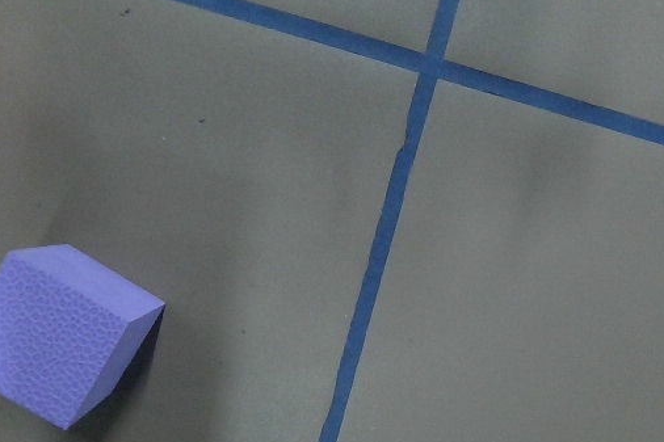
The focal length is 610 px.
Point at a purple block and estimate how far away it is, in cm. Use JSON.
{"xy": [58, 335], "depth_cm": 27.1}
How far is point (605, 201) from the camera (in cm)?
33.3
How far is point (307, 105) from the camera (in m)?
0.318
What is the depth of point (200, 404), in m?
0.338
